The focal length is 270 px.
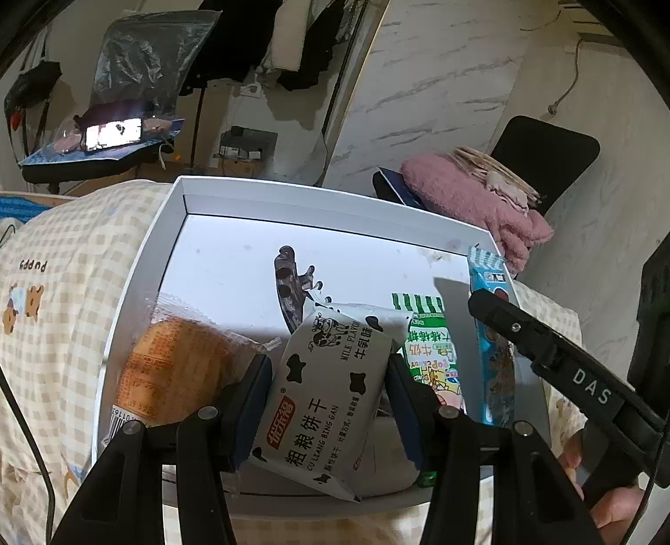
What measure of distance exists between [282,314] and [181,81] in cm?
97.5

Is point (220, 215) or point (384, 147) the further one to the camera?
point (384, 147)

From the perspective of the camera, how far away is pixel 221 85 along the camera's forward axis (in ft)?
4.008

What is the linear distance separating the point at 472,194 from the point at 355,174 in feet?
2.242

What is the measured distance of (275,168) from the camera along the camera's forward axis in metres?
1.578

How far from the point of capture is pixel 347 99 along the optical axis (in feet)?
3.152

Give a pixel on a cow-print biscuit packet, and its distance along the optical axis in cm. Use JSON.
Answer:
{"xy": [330, 396], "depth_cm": 10.3}

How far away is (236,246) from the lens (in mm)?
183

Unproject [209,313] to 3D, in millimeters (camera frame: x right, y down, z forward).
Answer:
(-76, 24, 150)

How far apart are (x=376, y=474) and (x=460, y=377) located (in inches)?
3.80

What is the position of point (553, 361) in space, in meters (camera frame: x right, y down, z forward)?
(0.095, 0.036, 0.083)

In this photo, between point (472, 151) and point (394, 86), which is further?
point (394, 86)

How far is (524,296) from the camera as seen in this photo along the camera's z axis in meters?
0.250

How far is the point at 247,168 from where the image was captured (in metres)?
1.283

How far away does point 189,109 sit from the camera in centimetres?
112.9

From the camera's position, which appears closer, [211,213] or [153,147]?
[211,213]

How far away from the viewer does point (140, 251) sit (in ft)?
0.400

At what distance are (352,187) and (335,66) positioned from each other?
0.713 m
